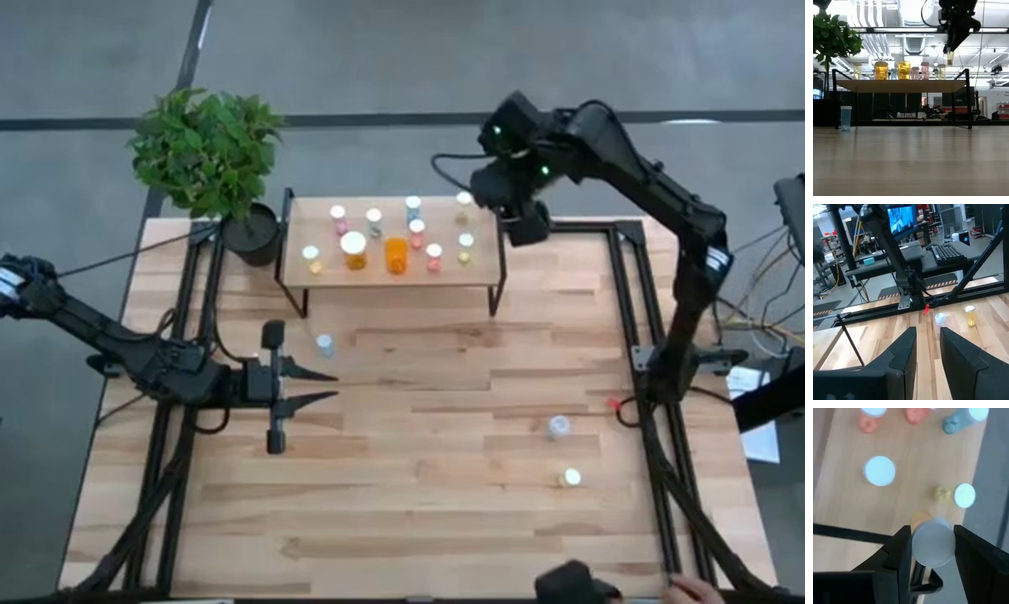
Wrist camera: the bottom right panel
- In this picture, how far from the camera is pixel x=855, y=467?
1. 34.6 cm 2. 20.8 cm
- 2.
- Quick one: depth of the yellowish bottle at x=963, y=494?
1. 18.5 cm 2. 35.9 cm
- 1.
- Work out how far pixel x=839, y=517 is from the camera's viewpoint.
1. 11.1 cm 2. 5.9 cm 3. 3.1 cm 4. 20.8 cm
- 4.
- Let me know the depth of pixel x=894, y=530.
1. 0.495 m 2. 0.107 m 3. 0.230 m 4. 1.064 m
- 3.
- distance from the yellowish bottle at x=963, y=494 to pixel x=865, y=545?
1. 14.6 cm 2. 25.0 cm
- 2.
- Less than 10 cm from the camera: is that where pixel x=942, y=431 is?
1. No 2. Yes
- 1.
